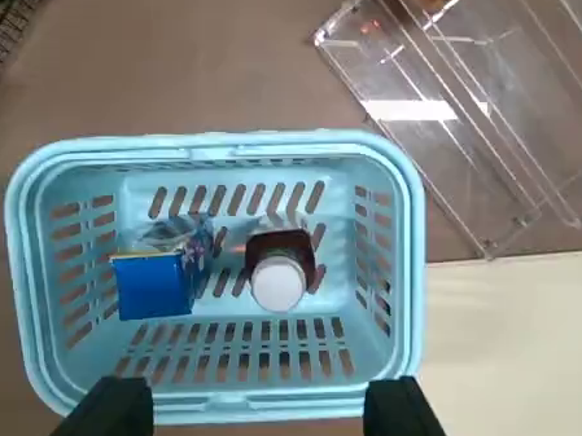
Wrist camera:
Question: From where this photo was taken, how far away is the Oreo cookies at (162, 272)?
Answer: Roughly 38.4 cm.

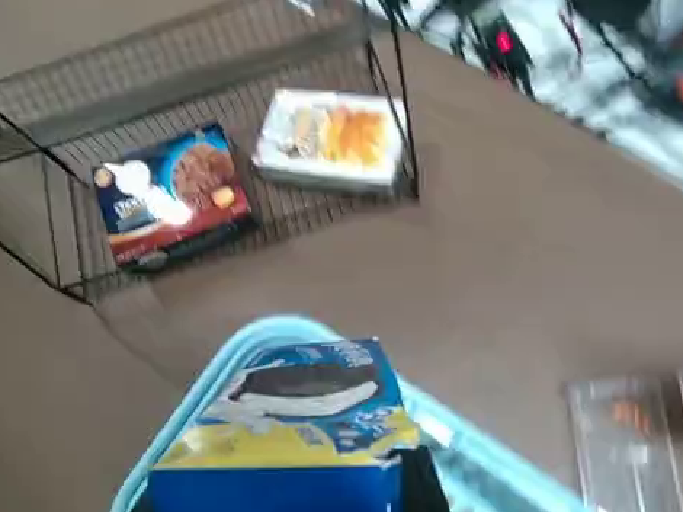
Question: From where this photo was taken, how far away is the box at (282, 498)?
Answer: Roughly 11.0 cm.

